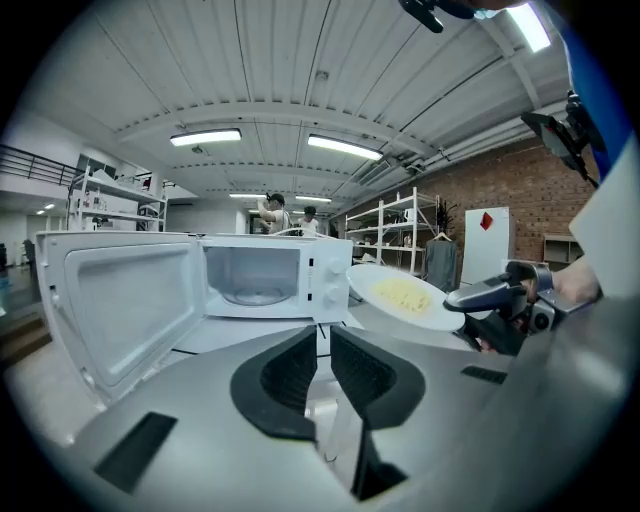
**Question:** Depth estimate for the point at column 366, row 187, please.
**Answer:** 3.70 m

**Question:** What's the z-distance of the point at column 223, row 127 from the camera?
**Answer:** 1.68 m

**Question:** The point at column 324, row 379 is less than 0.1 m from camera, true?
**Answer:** no

